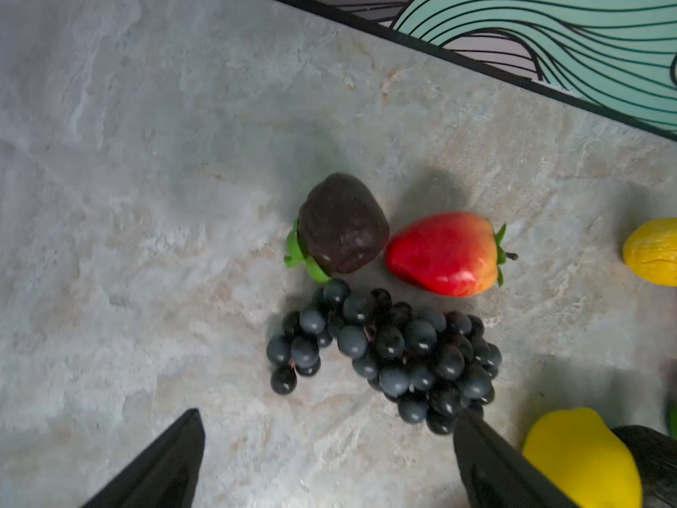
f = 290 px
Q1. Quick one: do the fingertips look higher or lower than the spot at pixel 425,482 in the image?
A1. higher

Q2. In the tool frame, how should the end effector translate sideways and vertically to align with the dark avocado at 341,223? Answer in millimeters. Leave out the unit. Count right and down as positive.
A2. 9, -28

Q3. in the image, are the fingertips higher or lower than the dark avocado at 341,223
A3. lower

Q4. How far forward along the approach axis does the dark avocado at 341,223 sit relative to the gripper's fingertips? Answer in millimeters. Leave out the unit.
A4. 96

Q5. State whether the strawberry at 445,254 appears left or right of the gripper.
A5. right

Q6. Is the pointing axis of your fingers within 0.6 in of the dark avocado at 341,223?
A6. no

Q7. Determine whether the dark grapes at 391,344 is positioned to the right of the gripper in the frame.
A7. yes

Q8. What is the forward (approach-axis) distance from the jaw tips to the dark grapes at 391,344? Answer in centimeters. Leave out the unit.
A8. 6.8

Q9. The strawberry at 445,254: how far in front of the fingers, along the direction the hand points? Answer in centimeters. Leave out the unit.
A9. 11.0

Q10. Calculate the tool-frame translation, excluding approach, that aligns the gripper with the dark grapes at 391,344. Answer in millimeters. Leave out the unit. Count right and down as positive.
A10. 38, 31

